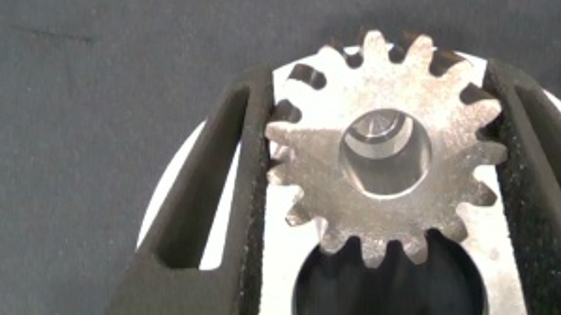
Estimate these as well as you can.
- Please determine whether point column 509, row 100 is closer to the camera than the round silver plate @ column 280, row 252.
- yes
- depth of point column 246, row 64
- 167 millimeters
- Determine whether the smaller gear @ column 381, row 169 is positioned farther from the camera than point column 515, row 312.
- no
- Is point column 98, row 55 less than 300 millimeters from the camera?
- yes
- how far away is point column 68, row 130 from the camera in this shot
- 177 millimeters
- Point column 81, row 167 is how far from the camera?
- 178 millimeters
- How far off is point column 175, row 214 from whoever took this picture?
- 87 millimeters
